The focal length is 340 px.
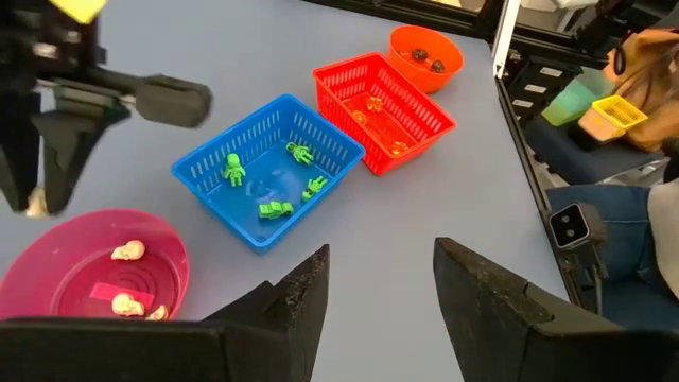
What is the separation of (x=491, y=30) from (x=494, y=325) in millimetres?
703

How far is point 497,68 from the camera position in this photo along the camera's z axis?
596 mm

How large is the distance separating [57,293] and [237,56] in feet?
1.143

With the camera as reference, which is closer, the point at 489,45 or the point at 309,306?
the point at 309,306

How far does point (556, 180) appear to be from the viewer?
45.70 inches

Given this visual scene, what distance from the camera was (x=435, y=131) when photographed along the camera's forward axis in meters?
0.431

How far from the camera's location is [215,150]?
327 mm

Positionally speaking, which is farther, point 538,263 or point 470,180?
point 470,180

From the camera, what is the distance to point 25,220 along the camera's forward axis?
29.9cm

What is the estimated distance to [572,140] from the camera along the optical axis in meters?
1.074

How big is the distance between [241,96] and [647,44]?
4.173ft

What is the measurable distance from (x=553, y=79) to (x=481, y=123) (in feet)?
1.074

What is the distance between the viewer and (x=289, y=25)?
53.9 cm

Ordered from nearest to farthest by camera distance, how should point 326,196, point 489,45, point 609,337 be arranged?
1. point 609,337
2. point 326,196
3. point 489,45

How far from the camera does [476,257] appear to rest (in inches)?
3.46

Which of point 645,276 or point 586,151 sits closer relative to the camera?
point 645,276

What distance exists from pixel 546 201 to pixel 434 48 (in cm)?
29.2

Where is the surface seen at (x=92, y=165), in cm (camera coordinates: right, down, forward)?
(-25.0, -3.0, 34.0)

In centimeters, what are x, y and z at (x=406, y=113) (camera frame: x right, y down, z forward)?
(8.5, -10.8, 45.4)

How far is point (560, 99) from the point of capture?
1068mm

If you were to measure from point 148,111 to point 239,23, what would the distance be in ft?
1.299

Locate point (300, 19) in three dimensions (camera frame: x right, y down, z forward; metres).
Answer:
(-0.068, -0.284, 0.554)

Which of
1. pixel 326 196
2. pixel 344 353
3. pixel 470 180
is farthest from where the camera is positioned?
pixel 470 180
